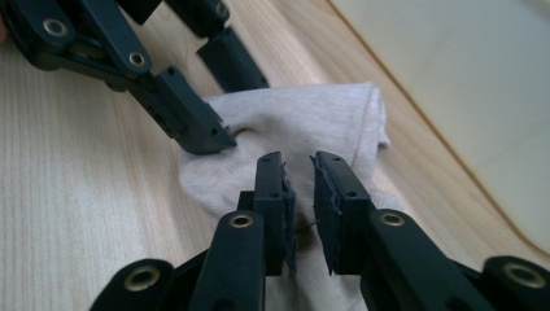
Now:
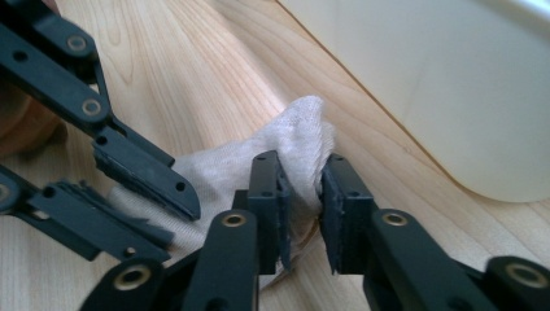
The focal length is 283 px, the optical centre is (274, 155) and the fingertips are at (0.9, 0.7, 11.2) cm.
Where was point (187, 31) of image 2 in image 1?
[247, 25]
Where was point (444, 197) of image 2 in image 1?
[509, 248]
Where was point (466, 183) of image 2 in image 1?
[528, 233]
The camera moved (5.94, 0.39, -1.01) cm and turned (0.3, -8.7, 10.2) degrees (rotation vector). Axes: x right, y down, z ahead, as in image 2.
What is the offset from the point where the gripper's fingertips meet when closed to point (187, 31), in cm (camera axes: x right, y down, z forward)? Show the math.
In image 1: (247, 25)
Lens distortion: small
With the camera's turn undone = (247, 25) rotated by (-0.3, 8.7, -10.2) degrees = (268, 31)
Disparity in x = 268 − 187 = 81 px
Pixels from centre = 268 − 274 = -6 px
Depth = (focal length × move right − pixels from centre × move ahead) / disparity = (283 × 5.94 − (-6) × (-1.01)) / 81 = (1681.02 − 6.06) / 81 = 1674.96 / 81 = 20.7 cm
Right of the camera = (x − centre x) × depth / focal length = (187 − 274) × 20.7 / 283 = -6.4 cm
Down from the camera = (y − centre y) × depth / focal length = (31 − 155) × 20.7 / 283 = -9.1 cm
Offset = (right, down, depth) − fingertips = (-6.4, -9.1, 20.7) − (0.9, 0.7, 11.2) = (-7.3, -9.8, 9.5) cm
Is that point where the fingertips would close? no
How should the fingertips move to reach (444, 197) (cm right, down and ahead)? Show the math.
In image 1: (509, 248)
Lens distortion: small
With the camera's turn undone = (509, 248) rotated by (-0.3, 8.7, -10.2) degrees = (609, 211)
Disparity in x = 609 − 444 = 165 px
Pixels from centre = 609 − 274 = 335 px
Depth = (focal length × move right − pixels from centre × move ahead) / disparity = (283 × 5.94 − 335 × (-1.01)) / 165 = (1681.02 − (-338.35)) / 165 = 2019.37 / 165 = 12.2 cm
Right of the camera = (x − centre x) × depth / focal length = (444 − 274) × 12.2 / 283 = 7.3 cm
Down from the camera = (y − centre y) × depth / focal length = (197 − 155) × 12.2 / 283 = 1.8 cm
Offset = (right, down, depth) − fingertips = (7.3, 1.8, 12.2) − (0.9, 0.7, 11.2) = (6.4, 1.1, 1.0) cm
Is that point where the fingertips would close? no
